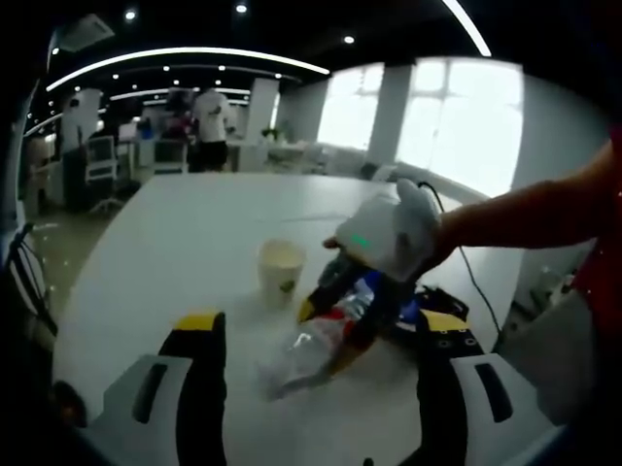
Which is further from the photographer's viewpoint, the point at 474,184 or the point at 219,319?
the point at 474,184

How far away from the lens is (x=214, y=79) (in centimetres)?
406.1

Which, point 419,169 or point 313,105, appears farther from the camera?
point 313,105

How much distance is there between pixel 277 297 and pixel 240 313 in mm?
59

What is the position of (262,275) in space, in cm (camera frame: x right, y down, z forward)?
(-7.5, 6.3, 26.3)

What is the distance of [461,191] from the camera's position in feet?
6.707

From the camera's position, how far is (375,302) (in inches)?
7.52

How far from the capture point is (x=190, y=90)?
2107 millimetres

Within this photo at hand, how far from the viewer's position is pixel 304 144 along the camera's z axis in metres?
3.168

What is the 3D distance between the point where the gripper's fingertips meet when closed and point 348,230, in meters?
0.064

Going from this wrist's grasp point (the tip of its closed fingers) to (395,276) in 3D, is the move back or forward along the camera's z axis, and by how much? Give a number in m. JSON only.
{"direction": "forward", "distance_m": 0.032}

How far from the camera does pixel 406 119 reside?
101.62 inches

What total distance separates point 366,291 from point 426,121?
2907 millimetres

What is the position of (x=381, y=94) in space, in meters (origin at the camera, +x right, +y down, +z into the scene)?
(1.047, -2.246, 2.849)

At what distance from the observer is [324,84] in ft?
13.628

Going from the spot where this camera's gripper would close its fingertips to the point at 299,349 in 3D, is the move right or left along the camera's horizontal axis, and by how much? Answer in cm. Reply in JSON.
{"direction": "left", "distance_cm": 2.2}

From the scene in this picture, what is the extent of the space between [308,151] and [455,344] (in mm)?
2892

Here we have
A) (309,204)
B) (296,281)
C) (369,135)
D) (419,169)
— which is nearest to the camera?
(296,281)

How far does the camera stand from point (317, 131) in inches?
179.84

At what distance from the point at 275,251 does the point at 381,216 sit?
0.606ft

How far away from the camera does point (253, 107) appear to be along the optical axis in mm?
4749

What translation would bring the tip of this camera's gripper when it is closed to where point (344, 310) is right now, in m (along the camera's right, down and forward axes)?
(0.034, 0.052, 0.117)

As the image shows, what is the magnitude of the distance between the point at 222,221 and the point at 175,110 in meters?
3.029

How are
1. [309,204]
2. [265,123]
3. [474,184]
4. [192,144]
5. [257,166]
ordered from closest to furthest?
[309,204] < [474,184] < [192,144] < [257,166] < [265,123]

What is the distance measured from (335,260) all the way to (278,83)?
20.488 feet

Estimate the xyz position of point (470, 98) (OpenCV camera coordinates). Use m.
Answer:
(1.864, -1.590, 1.638)
